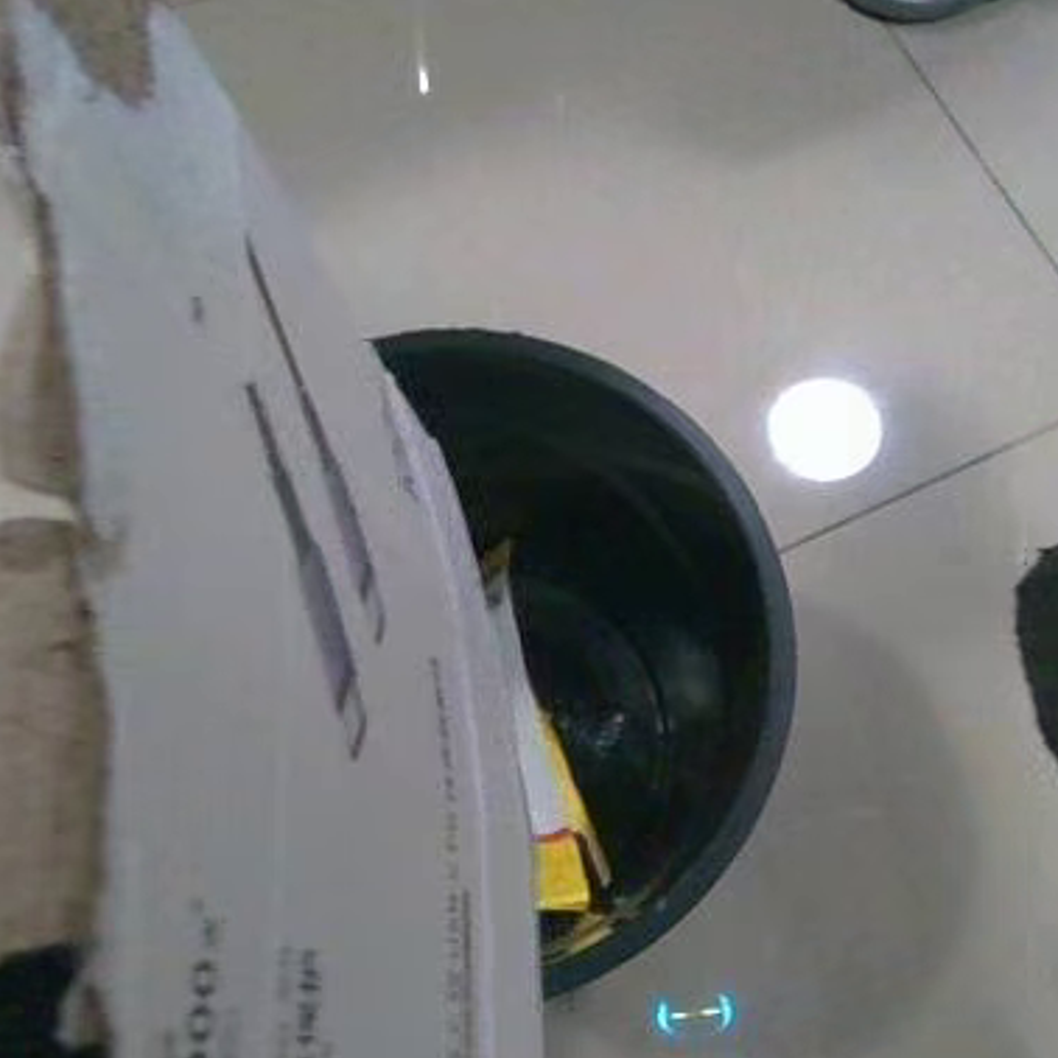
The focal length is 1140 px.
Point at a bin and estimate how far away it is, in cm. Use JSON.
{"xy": [653, 661], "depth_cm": 63.3}
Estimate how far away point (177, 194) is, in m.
0.130
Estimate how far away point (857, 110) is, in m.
0.794
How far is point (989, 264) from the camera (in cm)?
75.6
